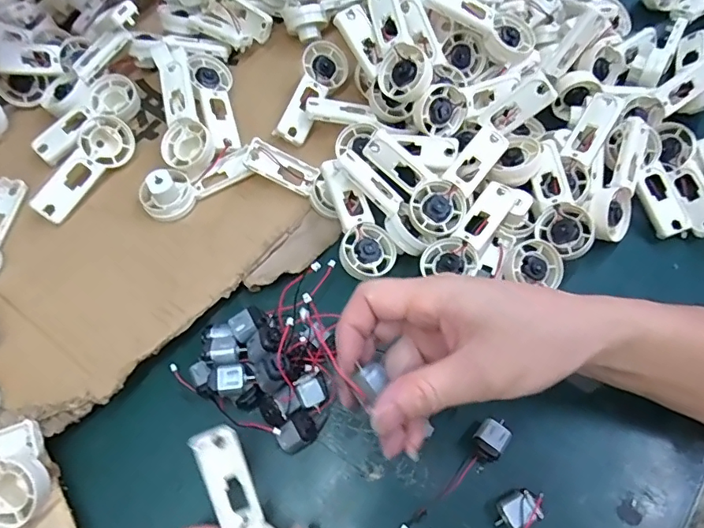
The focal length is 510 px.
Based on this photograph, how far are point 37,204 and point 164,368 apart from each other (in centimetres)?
15.5

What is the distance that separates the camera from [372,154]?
0.382 m

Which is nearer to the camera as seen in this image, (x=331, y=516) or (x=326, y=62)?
(x=331, y=516)

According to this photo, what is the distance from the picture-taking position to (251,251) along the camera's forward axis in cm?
37.8

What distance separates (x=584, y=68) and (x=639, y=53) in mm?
57

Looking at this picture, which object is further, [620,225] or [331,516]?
[620,225]

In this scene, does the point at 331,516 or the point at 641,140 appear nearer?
the point at 331,516

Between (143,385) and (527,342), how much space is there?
249mm

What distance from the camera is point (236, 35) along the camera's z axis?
440 mm

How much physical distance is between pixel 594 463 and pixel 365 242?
0.693 feet

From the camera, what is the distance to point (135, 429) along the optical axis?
33.3 cm

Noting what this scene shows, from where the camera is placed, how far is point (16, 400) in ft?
1.059

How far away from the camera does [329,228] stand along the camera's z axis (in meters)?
0.400

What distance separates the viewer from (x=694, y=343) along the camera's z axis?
0.271 m

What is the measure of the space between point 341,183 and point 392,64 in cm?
10.1

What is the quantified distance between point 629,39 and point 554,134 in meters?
0.131

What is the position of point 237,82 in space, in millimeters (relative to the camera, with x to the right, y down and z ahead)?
(-104, -165, 461)

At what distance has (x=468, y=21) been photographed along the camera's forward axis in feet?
1.280

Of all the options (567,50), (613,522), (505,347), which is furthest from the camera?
(567,50)

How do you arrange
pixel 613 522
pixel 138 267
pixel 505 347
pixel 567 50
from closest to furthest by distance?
pixel 505 347
pixel 613 522
pixel 138 267
pixel 567 50

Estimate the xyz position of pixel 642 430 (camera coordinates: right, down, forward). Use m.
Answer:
(0.193, 0.111, 0.338)

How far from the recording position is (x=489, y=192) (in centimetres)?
37.5

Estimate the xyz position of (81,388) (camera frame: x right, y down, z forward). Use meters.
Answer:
(-0.173, 0.080, 0.325)
